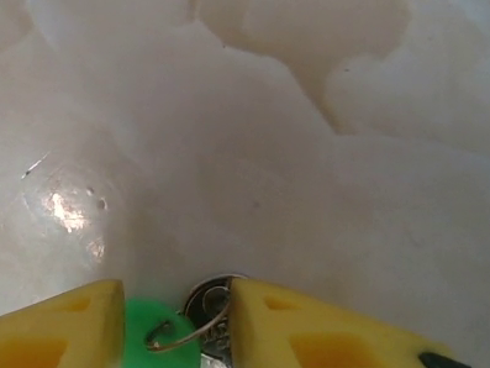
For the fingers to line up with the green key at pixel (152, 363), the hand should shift 0.005 m to the left.
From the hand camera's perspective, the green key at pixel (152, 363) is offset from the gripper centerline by 0.011 m down.
